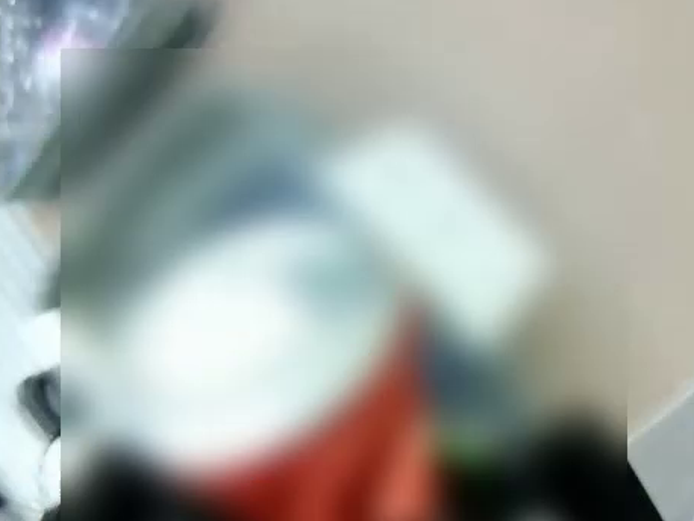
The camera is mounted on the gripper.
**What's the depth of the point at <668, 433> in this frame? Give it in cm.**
Estimated at 114.3 cm.

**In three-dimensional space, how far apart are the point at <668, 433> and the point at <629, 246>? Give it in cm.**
About 106.6 cm apart.

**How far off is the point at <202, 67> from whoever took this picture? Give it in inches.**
Roughly 15.8 in from the viewpoint.

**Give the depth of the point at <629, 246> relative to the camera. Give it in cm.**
Somewhere near 36.2 cm.

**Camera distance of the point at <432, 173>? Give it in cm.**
It's 33.7 cm away.

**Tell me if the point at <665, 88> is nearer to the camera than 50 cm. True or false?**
True.

